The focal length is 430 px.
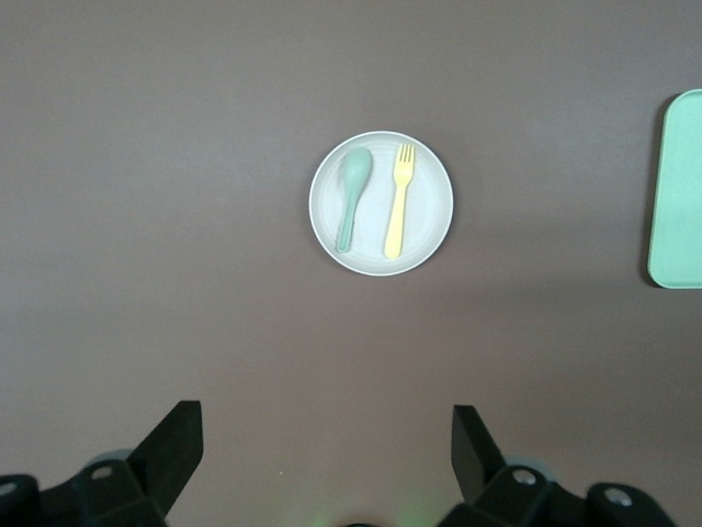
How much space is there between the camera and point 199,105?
0.604m

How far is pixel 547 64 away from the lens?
0.563 m

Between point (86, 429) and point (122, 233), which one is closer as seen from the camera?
point (122, 233)

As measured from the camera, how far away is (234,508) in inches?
28.47

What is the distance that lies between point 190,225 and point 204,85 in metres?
0.202

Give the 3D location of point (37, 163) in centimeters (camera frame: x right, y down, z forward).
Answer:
(-47.8, -15.9, 63.6)

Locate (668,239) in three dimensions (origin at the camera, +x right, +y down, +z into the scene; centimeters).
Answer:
(43.8, -3.9, 58.7)

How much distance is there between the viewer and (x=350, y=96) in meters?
0.588

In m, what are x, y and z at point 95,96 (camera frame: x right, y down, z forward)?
(-0.375, -0.250, 0.612)

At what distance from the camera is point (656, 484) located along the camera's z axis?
0.657 metres

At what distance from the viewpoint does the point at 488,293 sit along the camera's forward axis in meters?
0.625

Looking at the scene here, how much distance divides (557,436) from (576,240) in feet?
1.000

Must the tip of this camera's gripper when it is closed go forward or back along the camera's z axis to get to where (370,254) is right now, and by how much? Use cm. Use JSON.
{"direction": "forward", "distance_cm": 46.1}

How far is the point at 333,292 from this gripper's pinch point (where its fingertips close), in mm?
478

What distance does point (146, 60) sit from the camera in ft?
1.963

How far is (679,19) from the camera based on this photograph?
1.780ft

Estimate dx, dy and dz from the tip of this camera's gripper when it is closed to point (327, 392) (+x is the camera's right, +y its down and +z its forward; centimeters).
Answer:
(-3.2, 13.4, 50.7)

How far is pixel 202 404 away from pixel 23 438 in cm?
33.2

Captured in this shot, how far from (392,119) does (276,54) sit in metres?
0.183

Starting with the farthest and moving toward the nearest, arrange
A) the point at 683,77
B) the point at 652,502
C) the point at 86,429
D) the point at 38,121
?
the point at 86,429, the point at 38,121, the point at 683,77, the point at 652,502

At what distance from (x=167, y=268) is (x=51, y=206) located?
0.202m

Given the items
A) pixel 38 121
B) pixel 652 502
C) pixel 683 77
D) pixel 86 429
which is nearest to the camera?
pixel 652 502

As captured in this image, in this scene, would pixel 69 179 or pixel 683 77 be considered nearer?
pixel 683 77

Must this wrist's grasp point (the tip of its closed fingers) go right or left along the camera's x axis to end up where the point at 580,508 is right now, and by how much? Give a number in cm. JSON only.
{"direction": "right", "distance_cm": 6.4}

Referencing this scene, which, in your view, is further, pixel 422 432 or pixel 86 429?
pixel 86 429

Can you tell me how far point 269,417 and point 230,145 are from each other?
427 mm

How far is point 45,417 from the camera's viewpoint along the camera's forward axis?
71.7cm
